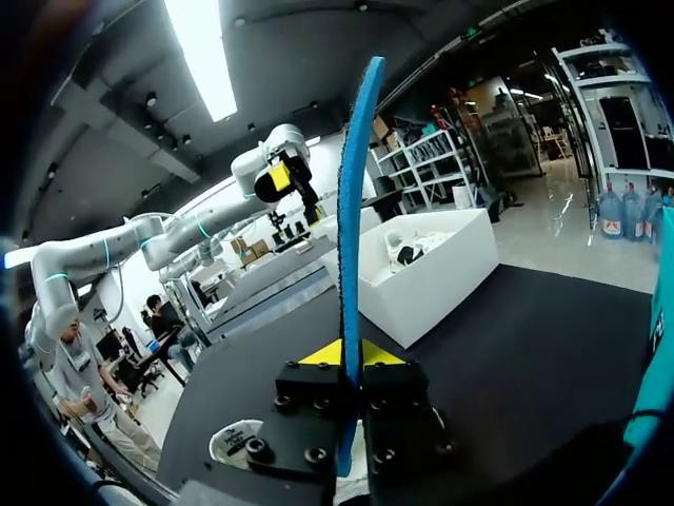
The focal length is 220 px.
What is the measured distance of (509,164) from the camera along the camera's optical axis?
151.40 inches

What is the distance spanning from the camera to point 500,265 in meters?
0.436

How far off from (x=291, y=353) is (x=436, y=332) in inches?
14.07

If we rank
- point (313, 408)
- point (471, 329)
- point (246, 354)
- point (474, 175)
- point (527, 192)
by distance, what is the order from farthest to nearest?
point (527, 192) → point (474, 175) → point (246, 354) → point (471, 329) → point (313, 408)

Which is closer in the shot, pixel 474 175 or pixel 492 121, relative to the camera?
pixel 474 175

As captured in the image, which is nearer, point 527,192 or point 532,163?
point 527,192

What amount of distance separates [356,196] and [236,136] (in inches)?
200.54

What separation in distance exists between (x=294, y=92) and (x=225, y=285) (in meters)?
3.959

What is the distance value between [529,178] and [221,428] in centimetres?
558.6

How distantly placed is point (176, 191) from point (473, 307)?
210.13 inches

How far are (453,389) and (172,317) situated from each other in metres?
2.388

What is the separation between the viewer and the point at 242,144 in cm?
382.5

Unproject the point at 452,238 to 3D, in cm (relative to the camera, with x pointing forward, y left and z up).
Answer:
(35.9, -17.4, 3.6)

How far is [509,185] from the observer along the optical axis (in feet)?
11.741

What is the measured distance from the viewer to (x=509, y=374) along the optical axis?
21.0 cm

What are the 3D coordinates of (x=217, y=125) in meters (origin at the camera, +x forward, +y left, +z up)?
(2.911, 2.458, 2.417)

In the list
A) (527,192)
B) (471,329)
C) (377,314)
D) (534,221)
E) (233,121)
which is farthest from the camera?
(233,121)

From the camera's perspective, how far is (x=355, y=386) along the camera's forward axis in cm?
8.8

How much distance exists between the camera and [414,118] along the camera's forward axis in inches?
108.67

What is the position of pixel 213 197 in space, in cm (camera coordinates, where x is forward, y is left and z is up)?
(385.4, 293.9, 129.7)

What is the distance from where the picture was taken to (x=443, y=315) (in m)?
0.386

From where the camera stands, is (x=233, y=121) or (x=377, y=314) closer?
(x=377, y=314)

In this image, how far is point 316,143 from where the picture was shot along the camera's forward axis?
14.353ft
